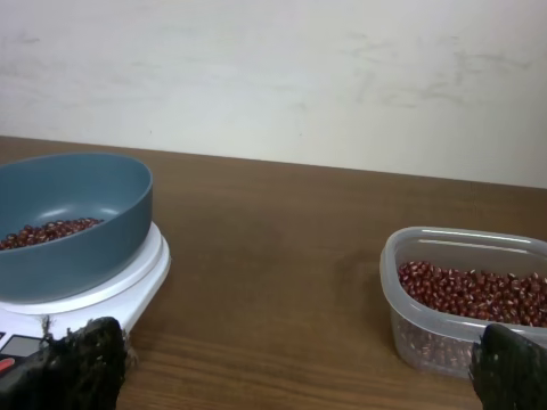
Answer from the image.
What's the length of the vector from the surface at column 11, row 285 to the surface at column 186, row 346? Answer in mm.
129 mm
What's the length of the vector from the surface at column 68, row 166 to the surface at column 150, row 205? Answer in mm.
121 mm
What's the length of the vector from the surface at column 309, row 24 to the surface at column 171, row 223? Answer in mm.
337 mm
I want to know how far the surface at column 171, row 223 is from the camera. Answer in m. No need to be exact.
0.47 m
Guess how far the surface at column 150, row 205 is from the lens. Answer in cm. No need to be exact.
32 cm
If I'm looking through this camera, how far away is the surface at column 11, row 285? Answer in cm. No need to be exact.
27 cm
